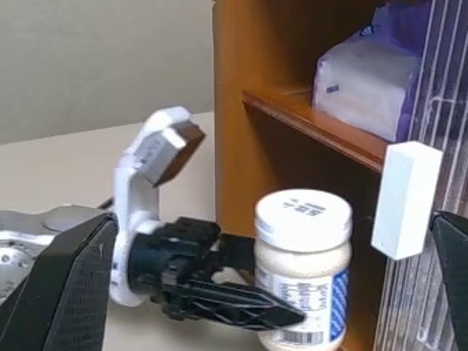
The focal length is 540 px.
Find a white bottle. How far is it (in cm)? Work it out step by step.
Location: (303, 225)
Edges: (256, 275), (347, 275)
Size in pixels = 347 - 256 = 91 px
True size ~ 5.3 cm
Distance = focal length * true size / size in pixels = 540 * 5.3 / 91 = 31.5 cm
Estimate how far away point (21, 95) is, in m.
1.05
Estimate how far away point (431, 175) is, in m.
0.25
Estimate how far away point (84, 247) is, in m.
0.09
